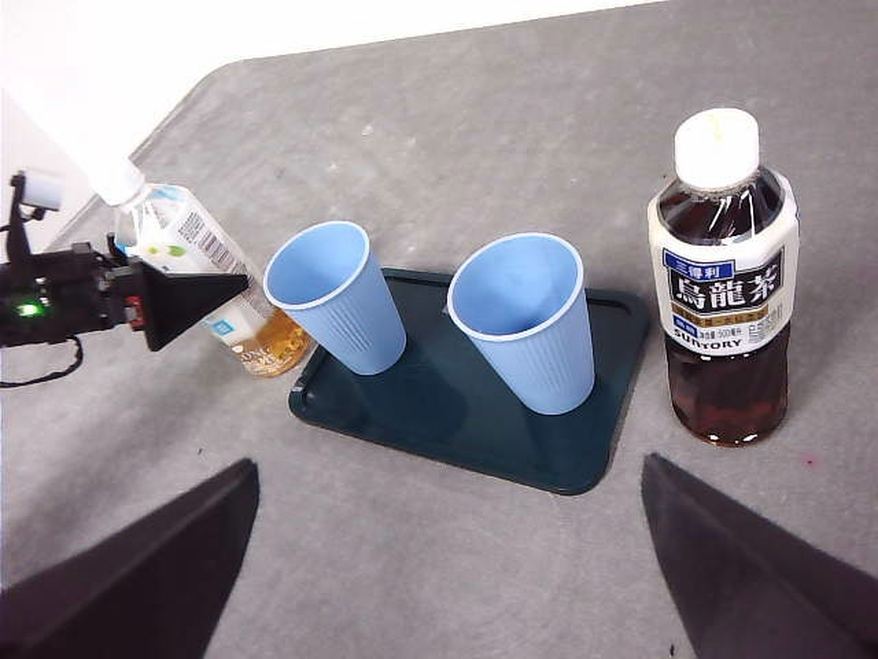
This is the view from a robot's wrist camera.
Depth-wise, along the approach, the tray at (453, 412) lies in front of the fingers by 29.3 centimetres.
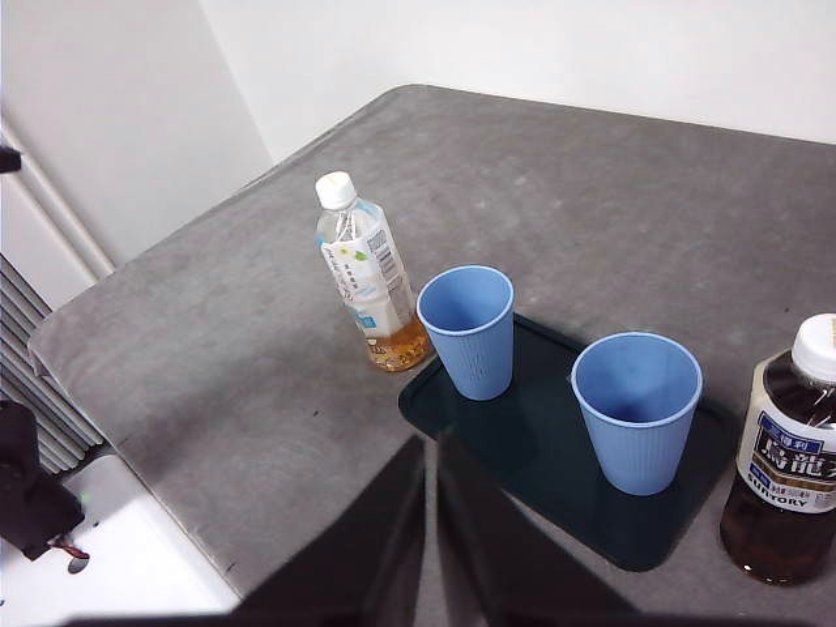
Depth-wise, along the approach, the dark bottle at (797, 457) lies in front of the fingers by 15.2 centimetres.
